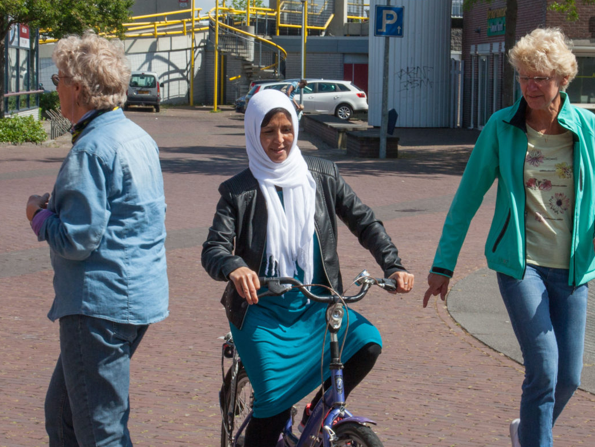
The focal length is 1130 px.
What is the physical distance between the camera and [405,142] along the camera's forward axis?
1131 inches

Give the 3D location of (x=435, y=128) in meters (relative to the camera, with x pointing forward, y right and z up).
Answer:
(35.45, 4.29, 2.95)

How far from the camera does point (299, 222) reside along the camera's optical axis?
3.63 metres

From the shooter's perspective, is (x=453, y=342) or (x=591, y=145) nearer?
(x=591, y=145)

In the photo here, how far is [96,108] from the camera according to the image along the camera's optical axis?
11.2 feet

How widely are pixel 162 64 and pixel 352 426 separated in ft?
159

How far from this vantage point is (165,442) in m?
5.05

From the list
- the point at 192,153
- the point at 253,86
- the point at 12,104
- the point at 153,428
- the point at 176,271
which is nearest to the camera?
the point at 153,428

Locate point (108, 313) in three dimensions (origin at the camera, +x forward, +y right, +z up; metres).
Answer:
(3.32, -0.56, -0.27)

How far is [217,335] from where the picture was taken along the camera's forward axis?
7.44m

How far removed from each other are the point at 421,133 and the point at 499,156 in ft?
93.8

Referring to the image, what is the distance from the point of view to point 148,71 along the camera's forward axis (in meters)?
50.0

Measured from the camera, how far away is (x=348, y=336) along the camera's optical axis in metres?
3.56

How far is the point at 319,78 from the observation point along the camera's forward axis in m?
45.4

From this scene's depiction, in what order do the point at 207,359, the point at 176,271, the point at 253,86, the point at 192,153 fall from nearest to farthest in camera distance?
the point at 207,359 → the point at 176,271 → the point at 192,153 → the point at 253,86

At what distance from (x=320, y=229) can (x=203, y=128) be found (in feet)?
104

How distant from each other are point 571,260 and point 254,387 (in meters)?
1.38

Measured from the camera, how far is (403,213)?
568 inches

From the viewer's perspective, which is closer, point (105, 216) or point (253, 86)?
point (105, 216)

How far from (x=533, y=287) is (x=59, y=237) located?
6.09 ft

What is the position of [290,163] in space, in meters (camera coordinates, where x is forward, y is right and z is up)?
(3.58, -0.02, 0.19)

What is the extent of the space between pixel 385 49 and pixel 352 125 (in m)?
4.77

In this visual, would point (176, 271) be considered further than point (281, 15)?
No
